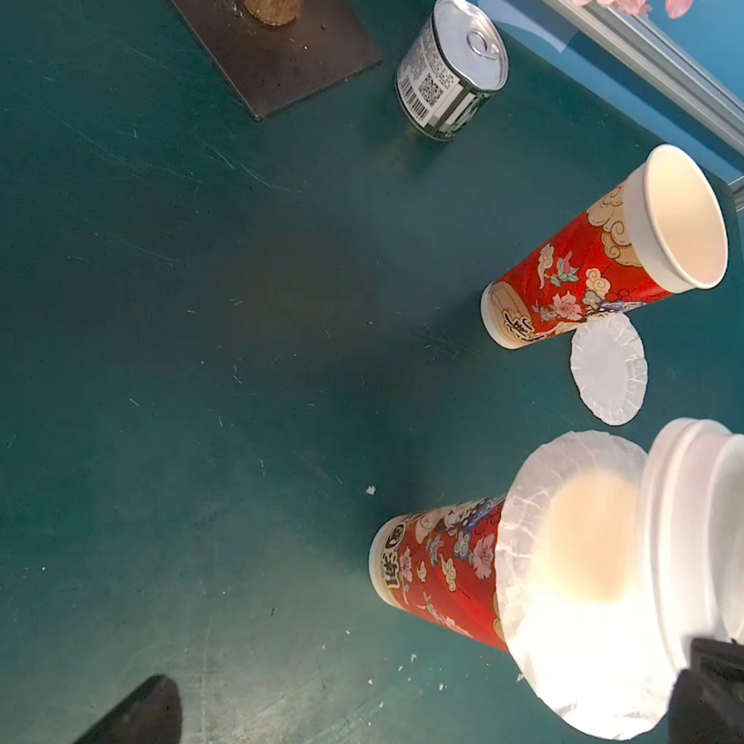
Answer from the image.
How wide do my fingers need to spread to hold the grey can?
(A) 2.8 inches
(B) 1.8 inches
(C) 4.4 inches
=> (A)
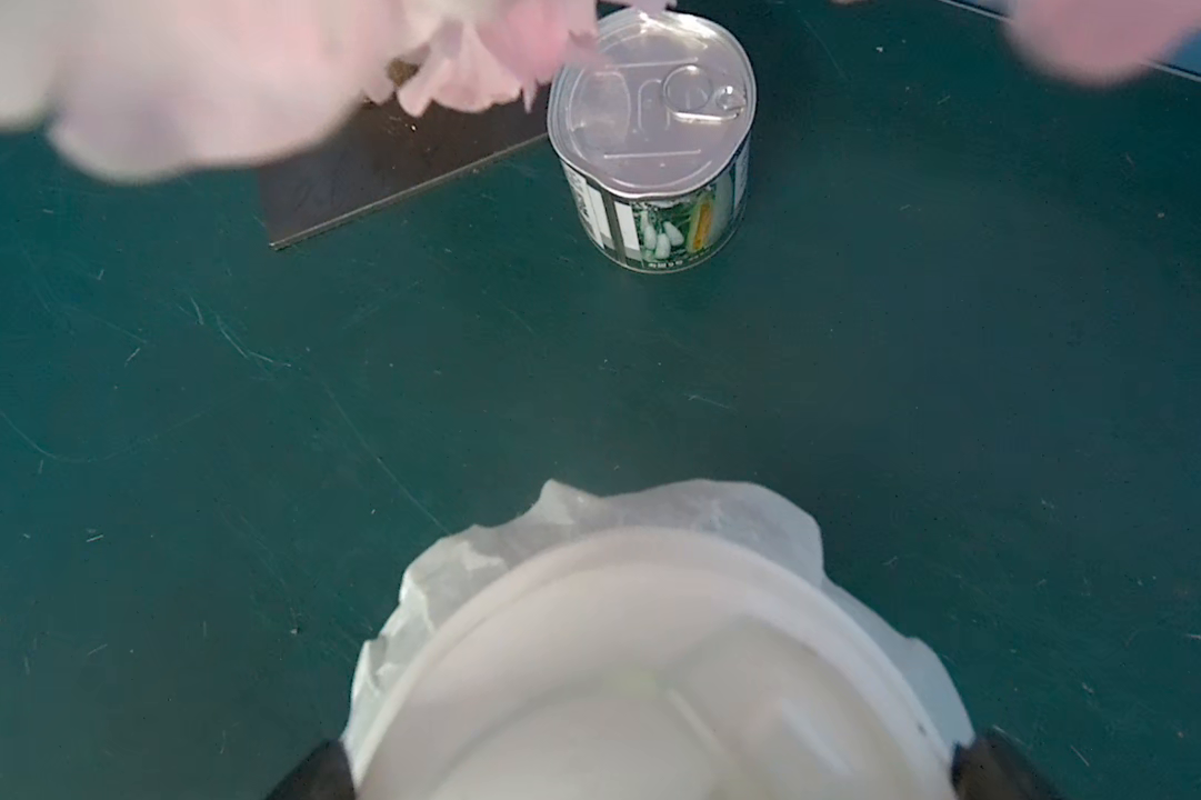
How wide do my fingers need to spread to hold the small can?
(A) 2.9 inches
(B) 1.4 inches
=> (A)
